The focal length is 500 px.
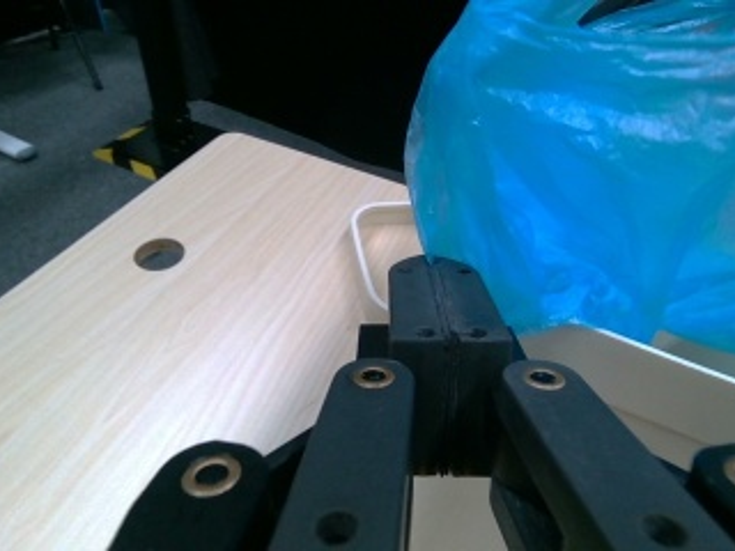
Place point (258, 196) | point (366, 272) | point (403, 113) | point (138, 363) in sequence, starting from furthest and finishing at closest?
point (403, 113) > point (258, 196) > point (366, 272) > point (138, 363)

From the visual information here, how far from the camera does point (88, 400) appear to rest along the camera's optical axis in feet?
1.325

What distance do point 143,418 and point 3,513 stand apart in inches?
3.92

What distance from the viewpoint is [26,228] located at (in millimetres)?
1427

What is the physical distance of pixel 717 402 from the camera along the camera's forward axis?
0.285 ft

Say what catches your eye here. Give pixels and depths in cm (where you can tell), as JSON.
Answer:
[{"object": "bag", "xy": [648, 173]}, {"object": "tray", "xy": [366, 246], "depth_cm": 56.0}]

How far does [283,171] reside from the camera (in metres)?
0.648

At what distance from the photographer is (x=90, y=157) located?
1686mm

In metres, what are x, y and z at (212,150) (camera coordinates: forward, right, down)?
(0.668, -0.205, -0.166)

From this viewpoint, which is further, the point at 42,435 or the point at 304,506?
the point at 42,435

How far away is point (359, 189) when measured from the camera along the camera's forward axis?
0.636 metres

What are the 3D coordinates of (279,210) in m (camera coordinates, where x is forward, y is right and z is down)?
(0.593, -0.104, -0.077)

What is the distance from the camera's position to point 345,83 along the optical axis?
4.675 feet

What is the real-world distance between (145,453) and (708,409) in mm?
384

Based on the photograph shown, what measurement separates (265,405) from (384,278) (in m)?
0.185

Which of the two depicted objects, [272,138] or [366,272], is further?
[272,138]

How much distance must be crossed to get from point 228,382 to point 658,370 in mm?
383

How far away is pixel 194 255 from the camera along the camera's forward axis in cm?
52.8
